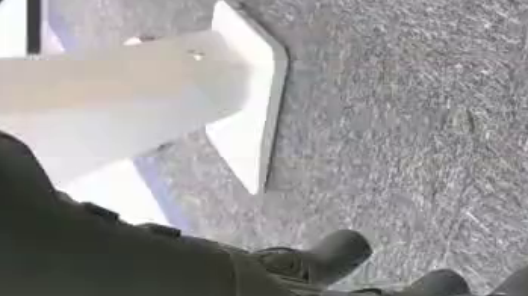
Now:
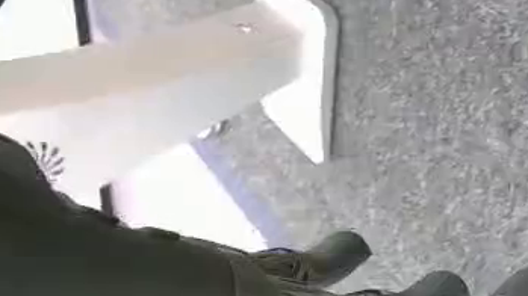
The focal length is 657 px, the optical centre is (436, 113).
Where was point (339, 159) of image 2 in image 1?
[273, 192]
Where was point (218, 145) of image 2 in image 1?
[158, 164]
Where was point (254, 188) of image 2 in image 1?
[189, 208]
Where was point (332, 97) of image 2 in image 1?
[274, 132]
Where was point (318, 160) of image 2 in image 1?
[253, 190]
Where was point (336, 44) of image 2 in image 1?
[283, 82]
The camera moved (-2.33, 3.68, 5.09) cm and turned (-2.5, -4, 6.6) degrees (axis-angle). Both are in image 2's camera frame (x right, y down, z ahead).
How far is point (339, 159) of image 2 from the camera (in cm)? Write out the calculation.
In image 1: (273, 192)
Lens distortion: small
Without the rotation = (273, 192) rotated by (2.5, 4, -6.6) degrees = (330, 177)
Shift in y = 177 - 159 = 18 px
Pixels from centre = 177 - 113 = 64 px
Depth = (focal length * move down - pixels from centre * move ahead) / shift = (657 * 3.68 - 64 * 5.09) / 18 = (2417.76 - 325.76) / 18 = 2092 / 18 = 116.2 cm
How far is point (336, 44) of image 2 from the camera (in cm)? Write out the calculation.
In image 1: (283, 82)
Lens distortion: small
Without the rotation = (283, 82) rotated by (2.5, 4, -6.6) degrees = (326, 69)
Shift in y = 69 - 44 = 25 px
Pixels from centre = 69 - 113 = -44 px
Depth = (focal length * move down - pixels from centre * move ahead) / shift = (657 * 3.68 - (-44) * 5.09) / 25 = (2417.76 - (-223.96)) / 25 = 2641.72 / 25 = 105.7 cm
